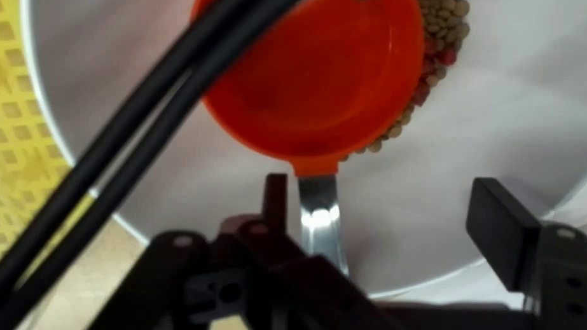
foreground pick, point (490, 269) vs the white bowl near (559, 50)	The white bowl near (559, 50)
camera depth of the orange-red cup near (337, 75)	7 inches
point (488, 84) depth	7 inches
